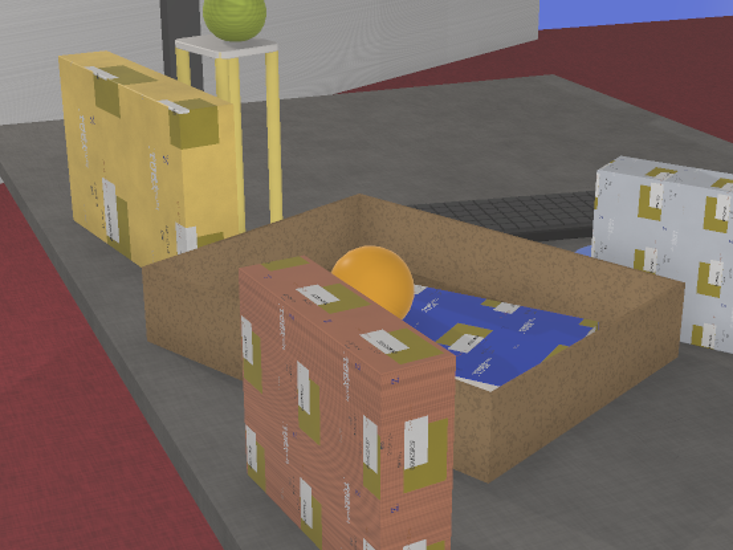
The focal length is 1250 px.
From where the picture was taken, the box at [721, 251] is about 44.6 in away.
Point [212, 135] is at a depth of 48.7 in.
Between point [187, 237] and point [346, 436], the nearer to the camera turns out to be point [346, 436].
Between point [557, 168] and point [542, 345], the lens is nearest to point [542, 345].
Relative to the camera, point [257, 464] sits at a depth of 36.9 in.
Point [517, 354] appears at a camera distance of 42.9 in.
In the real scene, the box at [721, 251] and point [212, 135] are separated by 19.7 in, point to point.
